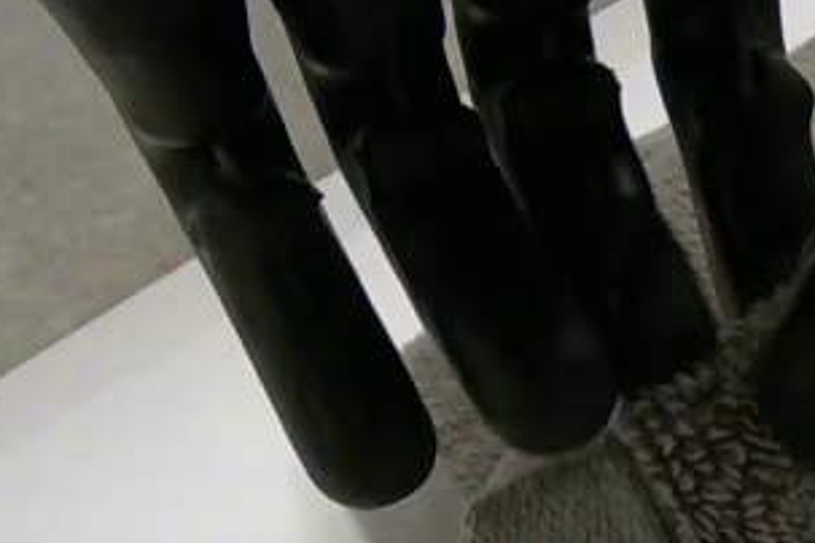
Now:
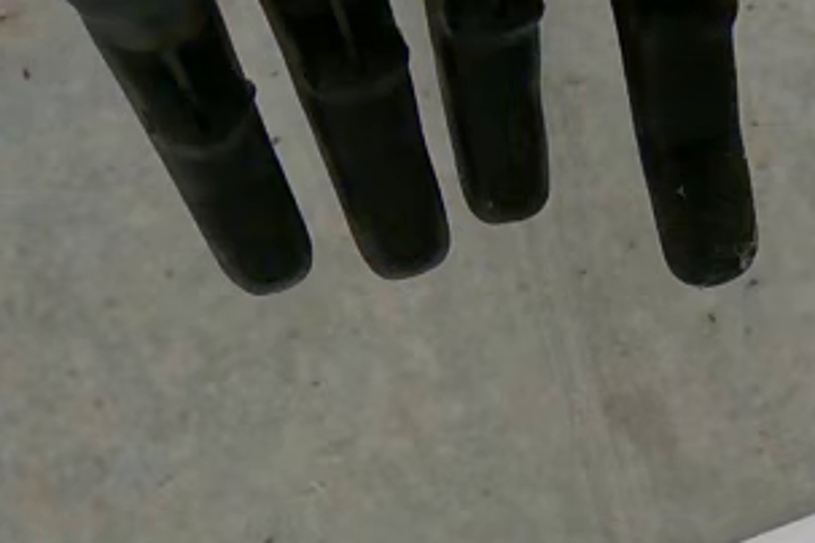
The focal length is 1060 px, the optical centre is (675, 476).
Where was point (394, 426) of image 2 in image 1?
out of view
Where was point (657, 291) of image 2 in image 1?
out of view
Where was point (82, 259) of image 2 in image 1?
out of view
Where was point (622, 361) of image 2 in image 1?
out of view
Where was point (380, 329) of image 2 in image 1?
out of view
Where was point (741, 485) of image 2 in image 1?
out of view
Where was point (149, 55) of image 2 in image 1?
on the gripper
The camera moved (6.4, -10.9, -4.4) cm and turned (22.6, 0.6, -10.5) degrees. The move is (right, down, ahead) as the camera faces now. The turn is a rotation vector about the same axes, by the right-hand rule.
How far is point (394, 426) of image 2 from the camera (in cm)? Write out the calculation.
In image 1: out of view, so can't triangulate
Depth ≈ 63.4 cm
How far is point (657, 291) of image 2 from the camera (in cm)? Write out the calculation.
In image 1: out of view, so can't triangulate
Depth ≈ 69.1 cm
